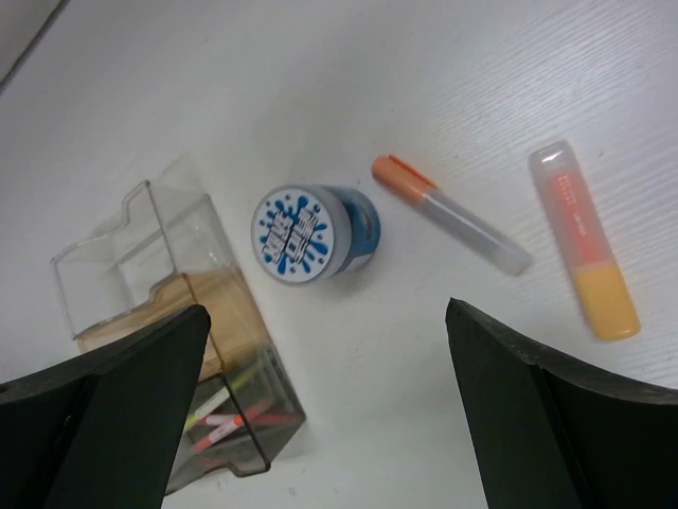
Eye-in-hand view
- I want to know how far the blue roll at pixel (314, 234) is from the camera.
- 25.3 centimetres
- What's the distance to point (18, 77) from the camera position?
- 48.6 centimetres
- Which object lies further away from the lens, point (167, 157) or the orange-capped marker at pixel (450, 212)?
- point (167, 157)
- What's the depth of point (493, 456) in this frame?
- 10.5 centimetres
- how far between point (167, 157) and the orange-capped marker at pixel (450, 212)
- 27.1 centimetres
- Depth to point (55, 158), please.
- 47.1 centimetres
